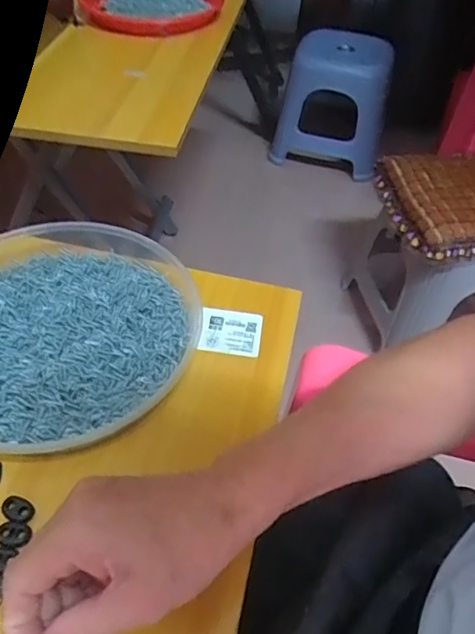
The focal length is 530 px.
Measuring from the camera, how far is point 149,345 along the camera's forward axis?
431 mm

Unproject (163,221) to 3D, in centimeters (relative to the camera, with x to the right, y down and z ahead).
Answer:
(-18.2, -23.4, 129.9)

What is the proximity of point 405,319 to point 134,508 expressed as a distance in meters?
0.825

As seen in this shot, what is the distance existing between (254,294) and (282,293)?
0.027 m

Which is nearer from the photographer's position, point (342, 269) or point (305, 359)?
point (305, 359)

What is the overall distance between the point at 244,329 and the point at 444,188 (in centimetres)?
62.8

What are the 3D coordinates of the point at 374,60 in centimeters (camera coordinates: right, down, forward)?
(35.8, -66.9, 137.6)

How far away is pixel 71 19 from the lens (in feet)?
3.018

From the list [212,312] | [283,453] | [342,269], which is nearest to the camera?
[283,453]

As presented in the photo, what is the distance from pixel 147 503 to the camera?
26.8cm

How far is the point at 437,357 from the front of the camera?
14.54 inches

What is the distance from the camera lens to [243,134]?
155.7 centimetres

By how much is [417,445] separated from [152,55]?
2.648ft

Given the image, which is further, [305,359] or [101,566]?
[305,359]

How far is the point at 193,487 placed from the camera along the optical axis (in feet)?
0.942

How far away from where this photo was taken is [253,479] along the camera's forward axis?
0.298 metres

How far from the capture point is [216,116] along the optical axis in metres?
1.584

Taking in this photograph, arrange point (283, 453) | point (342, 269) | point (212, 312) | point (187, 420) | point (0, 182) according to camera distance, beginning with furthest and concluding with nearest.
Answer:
point (342, 269) → point (0, 182) → point (212, 312) → point (187, 420) → point (283, 453)

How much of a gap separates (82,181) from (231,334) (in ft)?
3.053

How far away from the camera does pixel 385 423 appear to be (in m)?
0.349

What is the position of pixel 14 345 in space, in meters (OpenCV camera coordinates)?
(-0.177, 0.022, 0.420)

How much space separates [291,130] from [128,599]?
55.80 inches

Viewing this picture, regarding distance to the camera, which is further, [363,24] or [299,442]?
[363,24]
